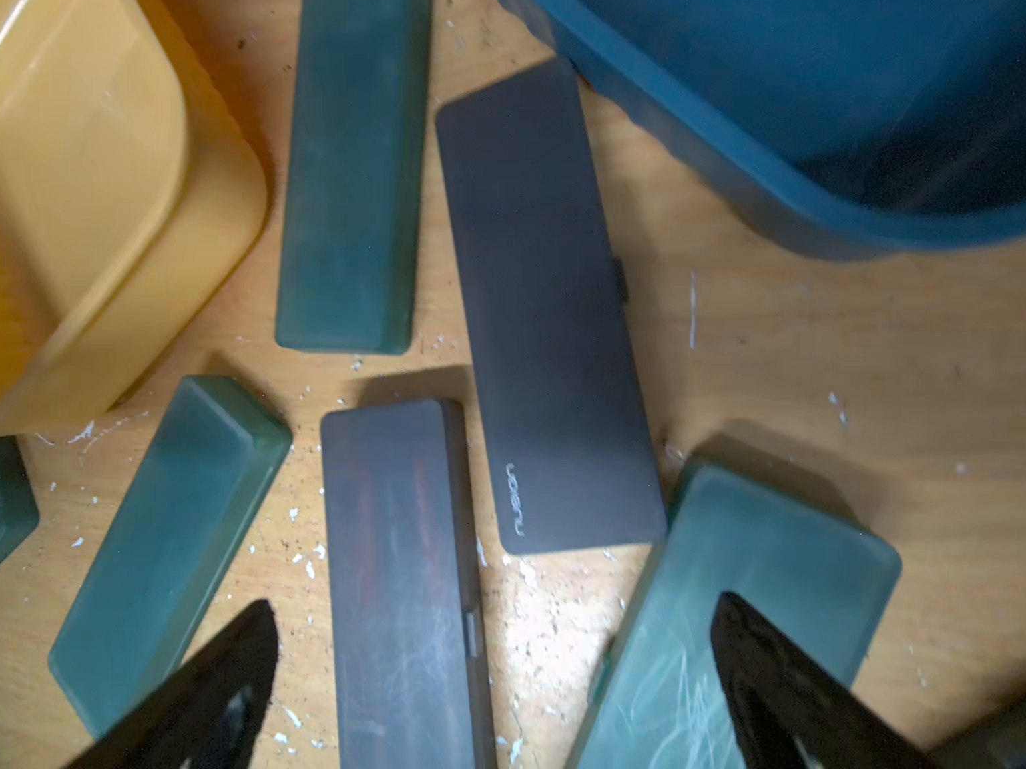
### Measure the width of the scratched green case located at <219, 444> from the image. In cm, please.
7.2

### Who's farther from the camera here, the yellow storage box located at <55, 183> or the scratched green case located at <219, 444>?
yellow storage box

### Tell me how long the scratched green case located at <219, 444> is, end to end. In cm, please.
19.9

